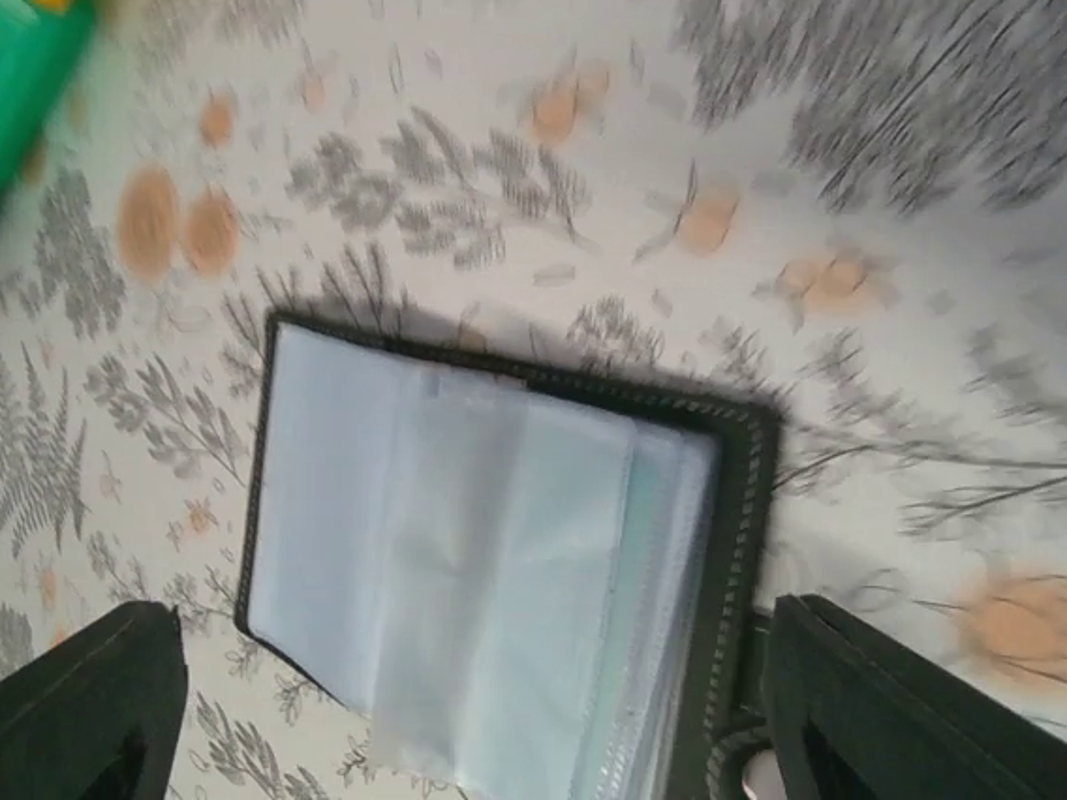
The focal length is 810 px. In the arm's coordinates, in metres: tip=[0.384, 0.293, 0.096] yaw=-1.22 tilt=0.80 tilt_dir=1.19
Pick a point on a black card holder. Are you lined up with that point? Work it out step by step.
Black card holder: pixel (741, 425)
Spot straight below the gripper: (736, 546)
Gap right in the picture: about 0.001 m
Gap up in the picture: about 0.024 m
Picture right, in the arm's axes = (cos(yaw), sin(yaw)) = (cos(-1.22), sin(-1.22)) = (0.344, -0.939)
Picture up, in the arm's axes = (-sin(yaw), cos(yaw)) = (0.939, 0.344)
Move = gap right * picture right + gap up * picture up = 0.001 * (0.344, -0.939) + 0.024 * (0.939, 0.344) = (0.023, 0.007) m
Goal = tip + move = (0.384, 0.293) + (0.023, 0.007) = (0.407, 0.300) m
Length of the move = sqrt(0.023^2 + 0.007^2) = 0.024 m
Lined up (within 0.02 m)? 0.024 >= 0.02, so no
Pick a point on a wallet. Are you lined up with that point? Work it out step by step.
Wallet: pixel (510, 509)
Spot straight below the gripper: (736, 546)
Gap right in the picture: about -0.051 m
Gap up in the picture: about 0.004 m
Picture right, in the arm's axes = (cos(yaw), sin(yaw)) = (cos(-1.22), sin(-1.22)) = (0.344, -0.939)
Picture up, in the arm's axes = (-sin(yaw), cos(yaw)) = (0.939, 0.344)
Move = gap right * picture right + gap up * picture up = -0.051 * (0.344, -0.939) + 0.004 * (0.939, 0.344) = (-0.014, 0.049) m
Goal = tip + move = (0.384, 0.293) + (-0.014, 0.049) = (0.370, 0.342) m
Length of the move = sqrt((-0.014)^2 + 0.049^2) = 0.051 m
Lined up (within 0.02 m)? 0.051 >= 0.02, so no
